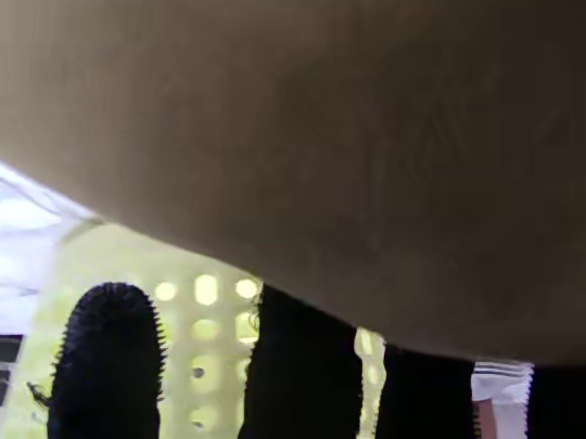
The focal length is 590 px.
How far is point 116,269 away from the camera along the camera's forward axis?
273 millimetres

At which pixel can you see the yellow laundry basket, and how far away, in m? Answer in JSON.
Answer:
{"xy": [192, 344], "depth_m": 0.249}

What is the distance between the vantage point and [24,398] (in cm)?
26.8

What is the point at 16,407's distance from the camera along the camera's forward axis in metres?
0.270

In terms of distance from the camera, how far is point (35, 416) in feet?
0.841

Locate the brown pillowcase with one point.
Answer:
(431, 73)
